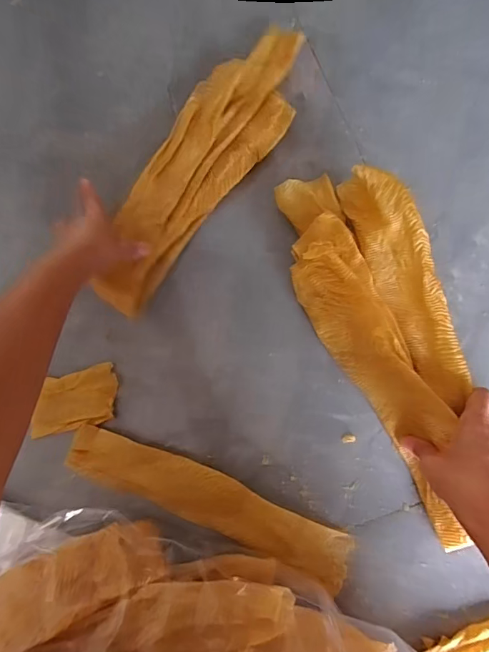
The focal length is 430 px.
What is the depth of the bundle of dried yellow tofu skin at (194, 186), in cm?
47.9
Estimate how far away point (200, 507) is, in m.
0.46
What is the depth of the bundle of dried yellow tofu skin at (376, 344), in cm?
43.0
